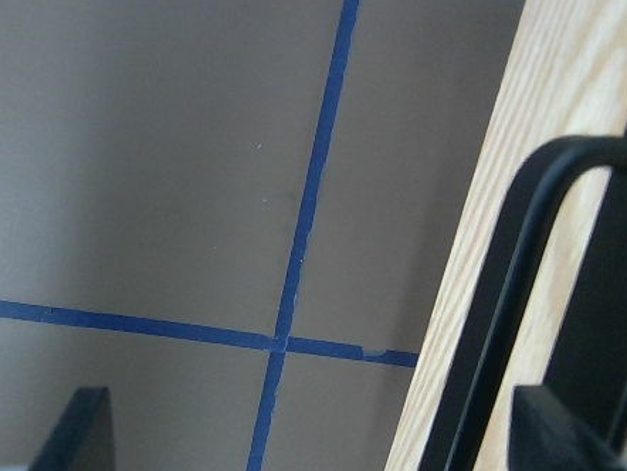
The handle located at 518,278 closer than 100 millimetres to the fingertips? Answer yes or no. Yes
